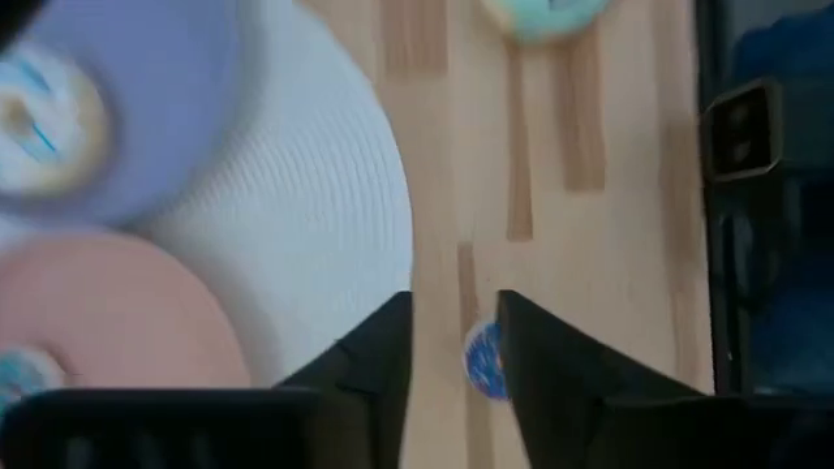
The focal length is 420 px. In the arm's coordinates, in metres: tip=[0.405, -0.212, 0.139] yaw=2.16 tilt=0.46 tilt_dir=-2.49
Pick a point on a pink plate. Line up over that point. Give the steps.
Pink plate: pixel (106, 304)
Where the gripper would land: (445, 296)
Error right in the picture: about -0.202 m
Error up in the picture: about -0.004 m
Picture right, in the arm's axes = (cos(yaw), sin(yaw)) = (cos(2.16), sin(2.16)) = (-0.556, 0.831)
Picture up, in the arm's axes = (-sin(yaw), cos(yaw)) = (-0.831, -0.556)
Move = error right * picture right + error up * picture up = -0.202 * (-0.556, 0.831) + (-0.004) * (-0.831, -0.556) = (0.116, -0.166) m
Goal = tip + move = (0.405, -0.212) + (0.116, -0.166) = (0.521, -0.378) m
Distance to move = sqrt(0.116^2 + (-0.166)^2) = 0.203 m
Lined up already (within 0.02 m)? 0.203 >= 0.02, so no
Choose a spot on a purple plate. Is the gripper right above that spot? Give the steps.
Purple plate: pixel (151, 46)
Where the gripper would land: (445, 296)
Error right in the picture: about -0.175 m
Error up in the picture: about 0.149 m
Picture right, in the arm's axes = (cos(yaw), sin(yaw)) = (cos(2.16), sin(2.16)) = (-0.556, 0.831)
Picture up, in the arm's axes = (-sin(yaw), cos(yaw)) = (-0.831, -0.556)
Move = error right * picture right + error up * picture up = -0.175 * (-0.556, 0.831) + 0.149 * (-0.831, -0.556) = (-0.027, -0.228) m
Goal = tip + move = (0.405, -0.212) + (-0.027, -0.228) = (0.378, -0.440) m
Distance to move = sqrt((-0.027)^2 + (-0.228)^2) = 0.230 m
Lined up (within 0.02 m)? 0.230 >= 0.02, so no
